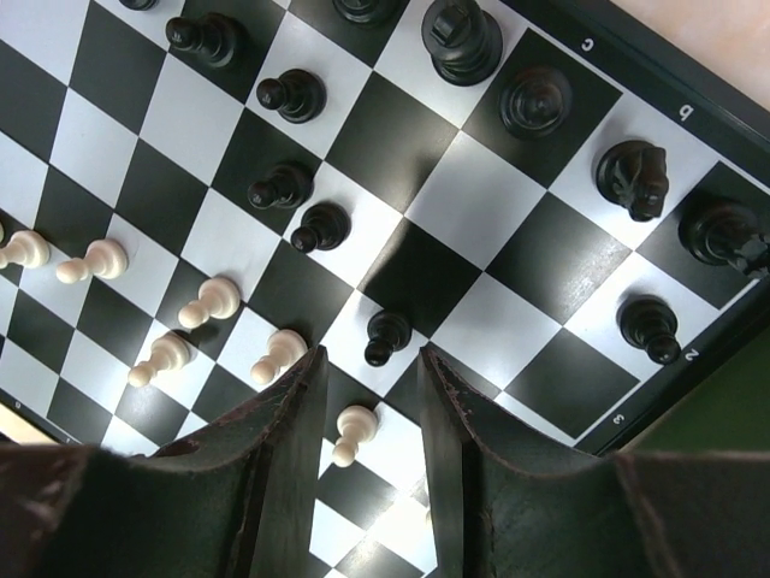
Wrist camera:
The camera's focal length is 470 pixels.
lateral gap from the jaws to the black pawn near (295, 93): left by 2.2 cm
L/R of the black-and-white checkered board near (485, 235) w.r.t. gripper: right
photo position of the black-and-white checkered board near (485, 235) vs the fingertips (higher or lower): higher
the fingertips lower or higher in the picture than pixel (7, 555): higher
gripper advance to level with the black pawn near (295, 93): 5.1 cm
